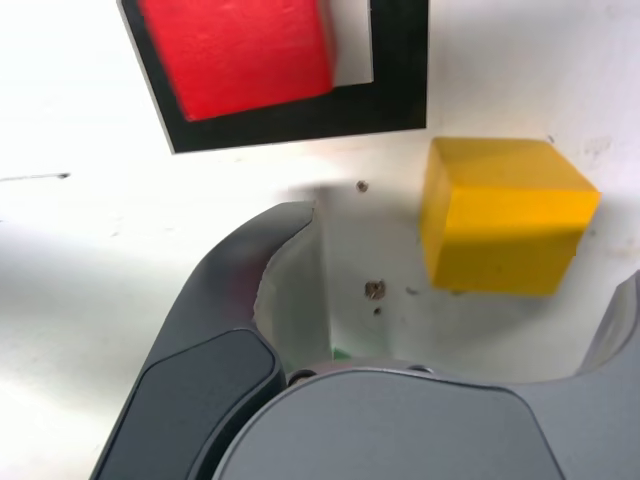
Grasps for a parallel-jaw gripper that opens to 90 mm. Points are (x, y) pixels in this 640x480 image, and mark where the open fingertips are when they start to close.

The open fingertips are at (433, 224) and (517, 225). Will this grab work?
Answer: No

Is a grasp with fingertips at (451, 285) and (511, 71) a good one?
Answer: Yes

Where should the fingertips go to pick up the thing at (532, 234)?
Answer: [[366, 218], [605, 189]]

